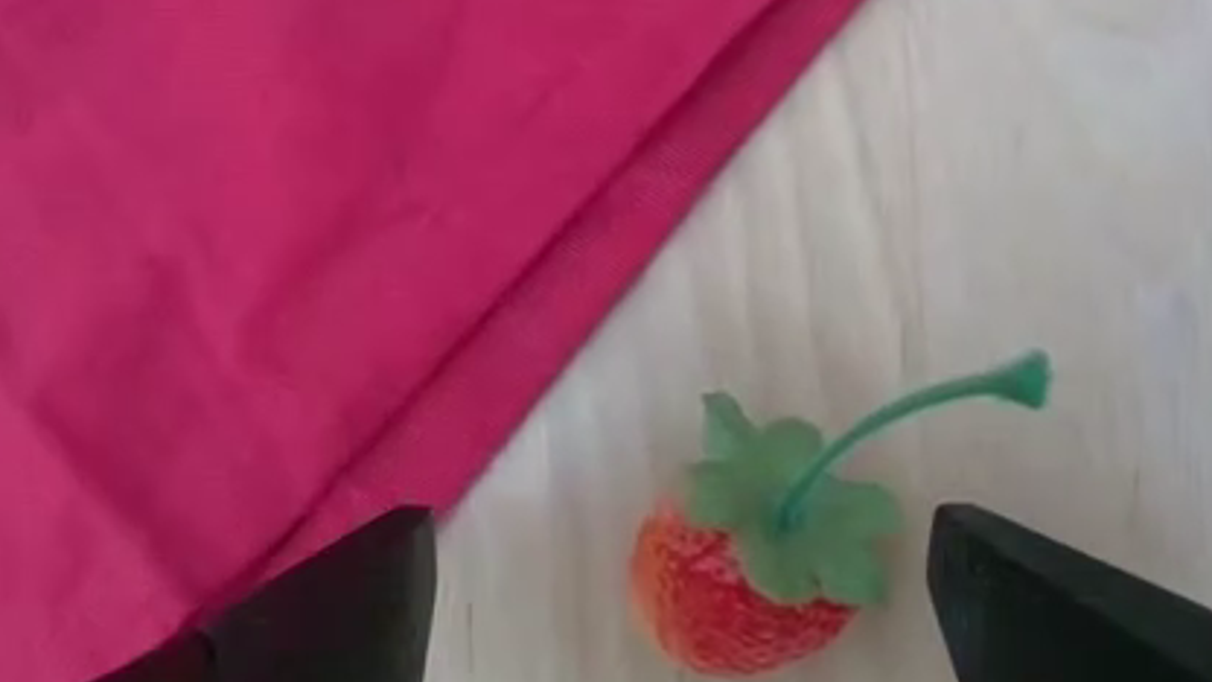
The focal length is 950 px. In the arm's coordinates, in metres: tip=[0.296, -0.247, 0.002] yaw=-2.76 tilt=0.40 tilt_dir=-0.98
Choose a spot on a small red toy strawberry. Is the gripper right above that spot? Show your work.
Small red toy strawberry: at (756, 566)
Spot straight below the gripper: (691, 554)
Error right in the picture ~ 0.008 m
Error up in the picture ~ -0.001 m
Picture right, in the arm's axes = (cos(yaw), sin(yaw)) = (cos(-2.76), sin(-2.76)) = (-0.928, -0.372)
Picture up, in the arm's axes = (-sin(yaw), cos(yaw)) = (0.372, -0.928)
Move = error right * picture right + error up * picture up = 0.008 * (-0.928, -0.372) + (-0.001) * (0.372, -0.928) = (-0.008, -0.002) m
New position = tip + move = (0.296, -0.247) + (-0.008, -0.002) = (0.288, -0.249) m
Distance to move = sqrt((-0.008)**2 + (-0.002)**2) = 0.008 m
Lined up (within 0.02 m)? 0.008 < 0.02, so yes
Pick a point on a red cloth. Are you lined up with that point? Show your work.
Red cloth: at (193, 153)
Spot straight below the gripper: (691, 554)
Error right in the picture ~ -0.066 m
Error up in the picture ~ 0.051 m
Picture right, in the arm's axes = (cos(yaw), sin(yaw)) = (cos(-2.76), sin(-2.76)) = (-0.928, -0.372)
Picture up, in the arm's axes = (-sin(yaw), cos(yaw)) = (0.372, -0.928)
Move = error right * picture right + error up * picture up = -0.066 * (-0.928, -0.372) + 0.051 * (0.372, -0.928) = (0.080, -0.023) m
New position = tip + move = (0.296, -0.247) + (0.080, -0.023) = (0.376, -0.270) m
Distance to move = sqrt(0.080**2 + (-0.023)**2) = 0.083 m
Lined up (within 0.02 m)? 0.083 >= 0.02, so no
